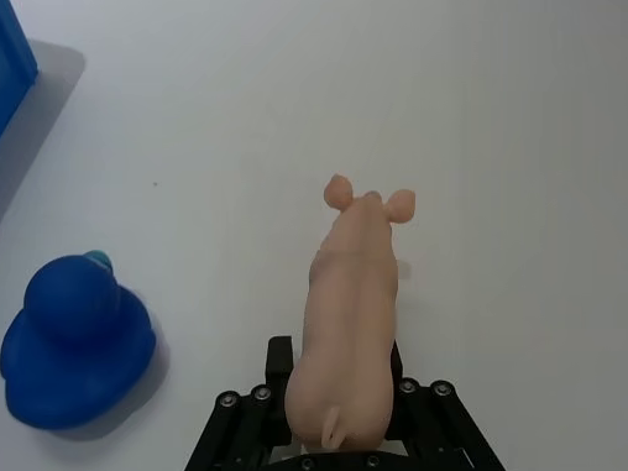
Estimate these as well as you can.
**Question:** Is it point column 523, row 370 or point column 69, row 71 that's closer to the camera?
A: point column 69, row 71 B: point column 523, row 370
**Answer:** B

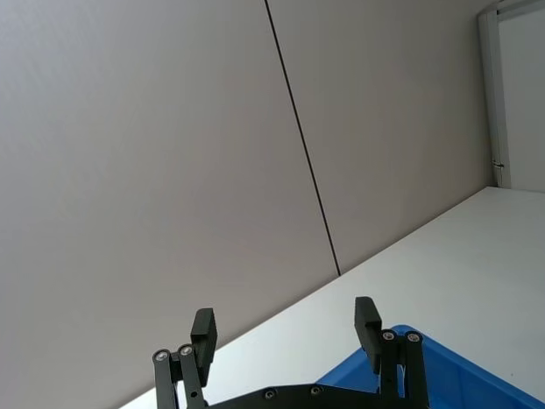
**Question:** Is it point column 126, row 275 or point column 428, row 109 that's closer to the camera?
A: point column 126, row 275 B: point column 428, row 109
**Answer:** A

